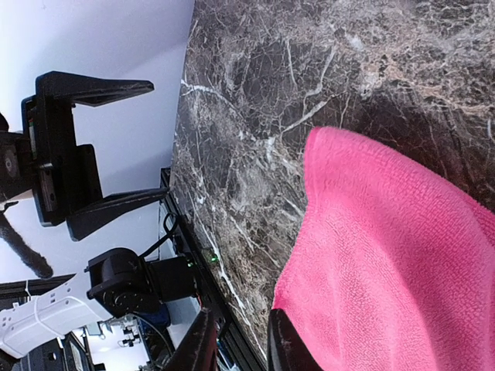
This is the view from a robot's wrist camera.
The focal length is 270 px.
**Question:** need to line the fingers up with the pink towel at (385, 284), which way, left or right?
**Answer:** right

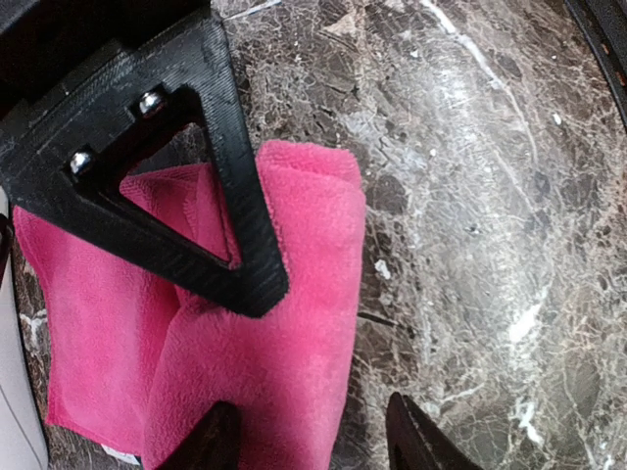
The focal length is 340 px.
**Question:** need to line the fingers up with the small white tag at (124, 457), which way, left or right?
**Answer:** left

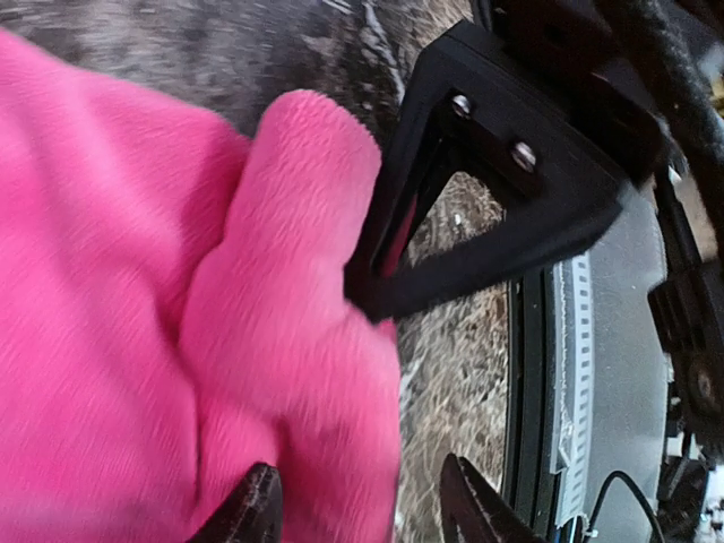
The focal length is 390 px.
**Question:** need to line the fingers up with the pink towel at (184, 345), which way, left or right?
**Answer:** left

